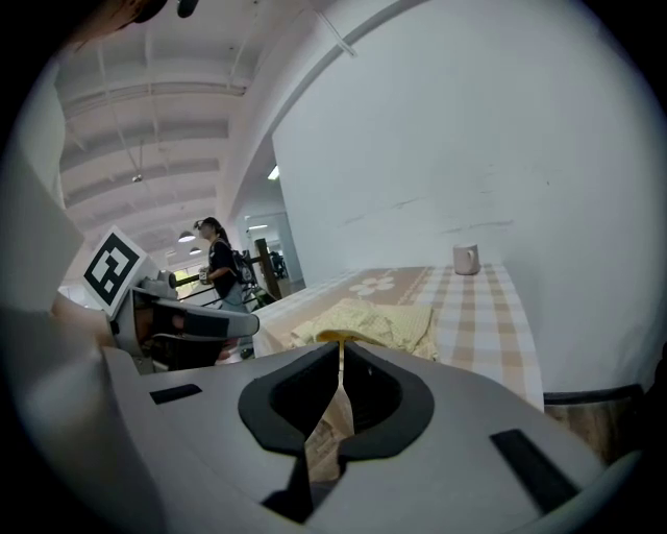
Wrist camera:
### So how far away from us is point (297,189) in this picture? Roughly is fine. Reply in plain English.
It's roughly 3 feet from the lens.

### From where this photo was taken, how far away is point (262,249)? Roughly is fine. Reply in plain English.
Maybe 7 feet.

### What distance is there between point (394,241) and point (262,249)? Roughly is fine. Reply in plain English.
My estimate is 7 feet.

